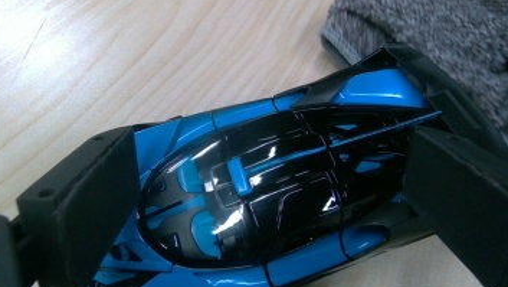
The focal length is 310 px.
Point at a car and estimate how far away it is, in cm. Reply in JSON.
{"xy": [271, 204], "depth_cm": 8.9}
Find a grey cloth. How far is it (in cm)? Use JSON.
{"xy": [436, 10], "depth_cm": 14.4}
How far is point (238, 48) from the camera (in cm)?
16.7
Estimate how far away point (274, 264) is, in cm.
8.2
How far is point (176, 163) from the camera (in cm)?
8.7
